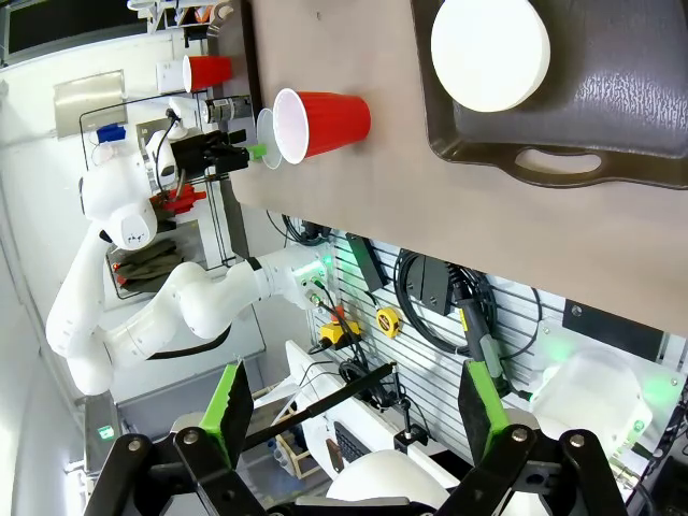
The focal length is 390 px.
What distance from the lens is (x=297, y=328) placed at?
358.5cm

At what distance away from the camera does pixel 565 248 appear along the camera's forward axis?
12.73 inches

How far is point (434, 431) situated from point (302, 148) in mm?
699

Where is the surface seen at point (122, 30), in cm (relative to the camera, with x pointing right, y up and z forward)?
(-199.0, 206.1, 256.2)

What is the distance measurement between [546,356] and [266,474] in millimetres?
3284

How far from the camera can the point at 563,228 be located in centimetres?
31.9

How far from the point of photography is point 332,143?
0.482 meters

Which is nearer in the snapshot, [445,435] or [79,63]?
[445,435]

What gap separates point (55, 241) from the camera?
3133 millimetres

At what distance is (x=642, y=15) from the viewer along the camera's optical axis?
0.612ft

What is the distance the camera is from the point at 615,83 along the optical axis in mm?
231

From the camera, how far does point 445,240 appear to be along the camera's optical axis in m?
0.455

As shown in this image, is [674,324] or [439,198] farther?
[439,198]

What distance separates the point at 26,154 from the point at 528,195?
4080 millimetres

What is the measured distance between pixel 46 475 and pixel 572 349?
3.883 m

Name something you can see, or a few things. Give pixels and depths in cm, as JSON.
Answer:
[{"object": "red cup", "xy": [210, 72], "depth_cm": 82.0}]

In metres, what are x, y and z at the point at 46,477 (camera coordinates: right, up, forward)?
(-2.639, -1.846, 2.288)

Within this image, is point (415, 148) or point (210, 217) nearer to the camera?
point (415, 148)
